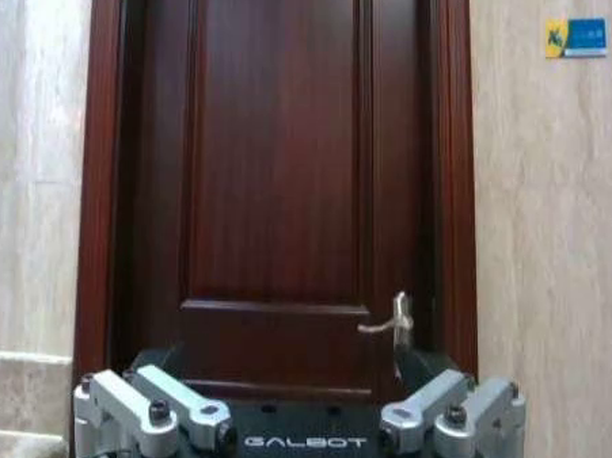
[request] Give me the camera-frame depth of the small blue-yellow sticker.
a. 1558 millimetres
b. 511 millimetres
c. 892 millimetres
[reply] c.
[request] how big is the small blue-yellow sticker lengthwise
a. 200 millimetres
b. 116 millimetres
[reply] b.
